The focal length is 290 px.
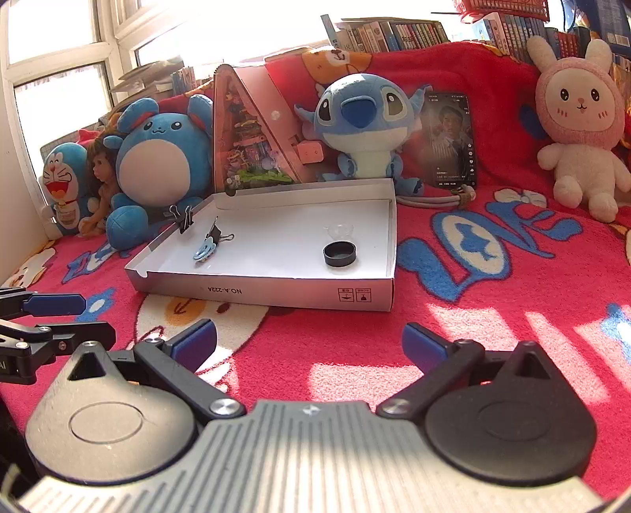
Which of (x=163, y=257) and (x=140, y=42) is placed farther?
(x=140, y=42)

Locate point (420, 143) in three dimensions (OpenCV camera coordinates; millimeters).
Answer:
(172, -174, 426)

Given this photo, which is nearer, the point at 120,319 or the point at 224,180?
the point at 120,319

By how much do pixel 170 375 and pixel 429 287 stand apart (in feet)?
0.762

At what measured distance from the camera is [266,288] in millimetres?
248

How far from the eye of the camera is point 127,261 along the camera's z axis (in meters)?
0.386

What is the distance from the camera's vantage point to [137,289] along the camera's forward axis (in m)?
0.311

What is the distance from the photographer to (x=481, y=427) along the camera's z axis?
43 mm

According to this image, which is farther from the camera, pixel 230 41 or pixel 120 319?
pixel 230 41

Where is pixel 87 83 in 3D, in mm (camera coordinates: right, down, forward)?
(-736, -553, 628)

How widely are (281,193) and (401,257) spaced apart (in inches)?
8.95

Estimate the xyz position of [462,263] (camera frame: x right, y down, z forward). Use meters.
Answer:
(0.146, 0.012, 0.261)

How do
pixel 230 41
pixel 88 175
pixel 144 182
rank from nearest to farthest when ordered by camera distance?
pixel 144 182, pixel 88 175, pixel 230 41

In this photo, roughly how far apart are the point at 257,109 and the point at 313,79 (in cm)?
14.0

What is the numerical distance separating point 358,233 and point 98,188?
1.988ft

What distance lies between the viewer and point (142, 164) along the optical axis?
433mm

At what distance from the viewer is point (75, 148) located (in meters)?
0.504

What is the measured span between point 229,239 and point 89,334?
254 millimetres

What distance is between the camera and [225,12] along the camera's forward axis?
1.942 feet

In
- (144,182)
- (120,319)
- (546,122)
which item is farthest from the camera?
(144,182)

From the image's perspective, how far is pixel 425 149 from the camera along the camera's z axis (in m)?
0.426

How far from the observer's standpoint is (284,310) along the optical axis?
0.841 feet

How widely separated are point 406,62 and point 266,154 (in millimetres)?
290
